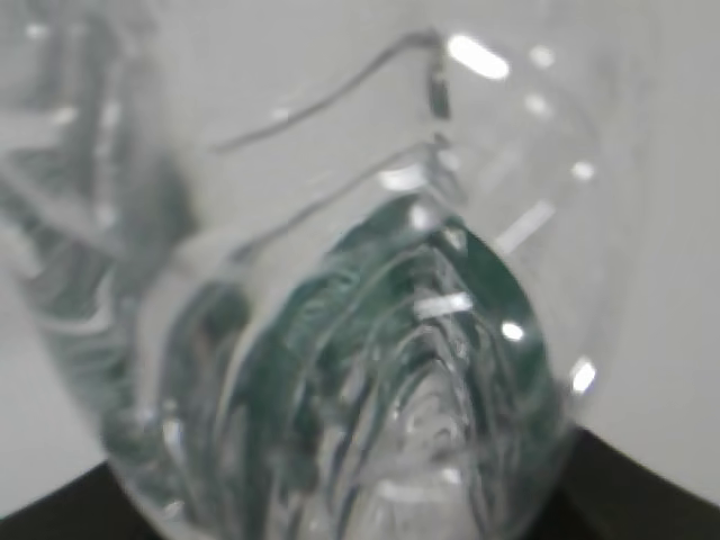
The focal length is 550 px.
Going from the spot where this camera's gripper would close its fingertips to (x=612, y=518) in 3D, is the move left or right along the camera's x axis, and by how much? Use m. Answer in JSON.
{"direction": "right", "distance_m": 0.028}

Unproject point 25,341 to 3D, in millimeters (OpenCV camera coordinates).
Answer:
(-196, 53, 324)

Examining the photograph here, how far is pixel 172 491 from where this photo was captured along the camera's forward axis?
0.239 ft

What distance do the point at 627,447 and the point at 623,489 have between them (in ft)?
0.900

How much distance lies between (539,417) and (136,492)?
2.40 inches

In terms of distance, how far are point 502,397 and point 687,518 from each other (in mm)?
39

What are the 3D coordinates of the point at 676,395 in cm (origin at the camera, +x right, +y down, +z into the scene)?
(17.0, 7.9, 30.2)

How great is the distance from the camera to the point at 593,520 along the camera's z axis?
60 millimetres

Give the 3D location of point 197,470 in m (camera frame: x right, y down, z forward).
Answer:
(-0.025, 0.033, 0.083)

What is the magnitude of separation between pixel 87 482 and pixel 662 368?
1.015ft

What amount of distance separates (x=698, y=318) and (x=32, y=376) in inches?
15.07

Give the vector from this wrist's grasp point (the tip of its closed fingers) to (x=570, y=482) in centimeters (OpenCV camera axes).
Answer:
(2.7, 0.4, -5.2)

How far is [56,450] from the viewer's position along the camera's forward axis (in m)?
0.360

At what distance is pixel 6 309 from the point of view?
1.018 ft

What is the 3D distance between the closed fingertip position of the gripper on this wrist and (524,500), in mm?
49

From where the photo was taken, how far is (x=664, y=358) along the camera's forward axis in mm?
306

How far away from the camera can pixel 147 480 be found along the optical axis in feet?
0.241

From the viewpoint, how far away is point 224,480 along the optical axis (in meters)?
0.094

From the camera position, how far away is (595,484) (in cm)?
6.8

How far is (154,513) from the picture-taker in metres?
0.065

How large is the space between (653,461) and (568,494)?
0.924 feet
